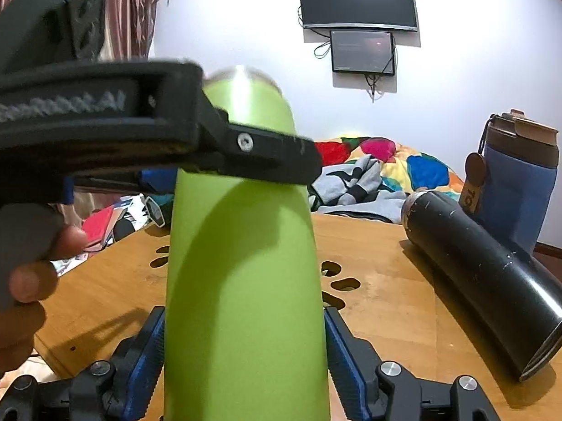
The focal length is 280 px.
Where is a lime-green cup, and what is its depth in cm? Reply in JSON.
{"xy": [247, 394], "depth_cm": 7.5}
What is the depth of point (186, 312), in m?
0.09
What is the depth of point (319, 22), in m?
1.34
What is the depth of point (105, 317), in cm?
20.7
